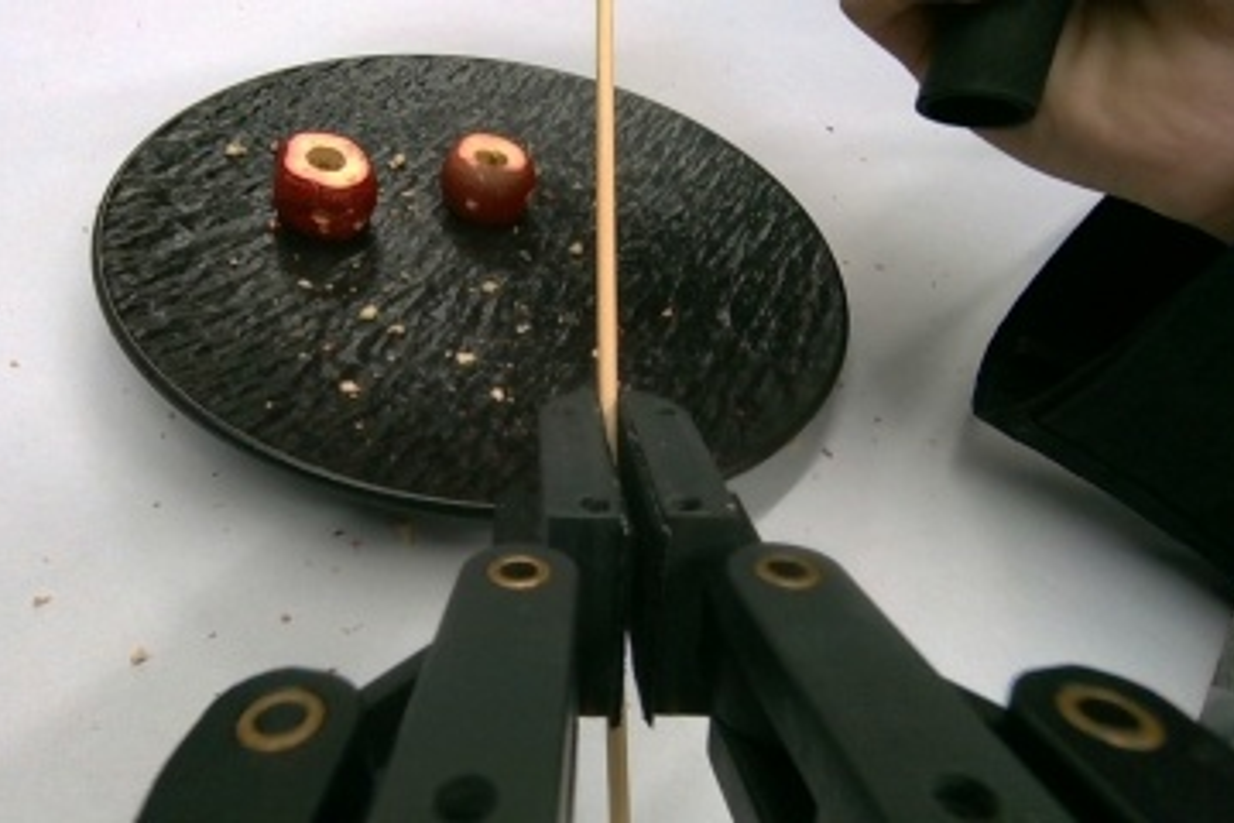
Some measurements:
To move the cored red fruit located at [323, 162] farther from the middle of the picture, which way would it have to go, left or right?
left

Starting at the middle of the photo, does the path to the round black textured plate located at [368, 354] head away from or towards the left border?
towards

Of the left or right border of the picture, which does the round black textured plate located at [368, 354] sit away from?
right

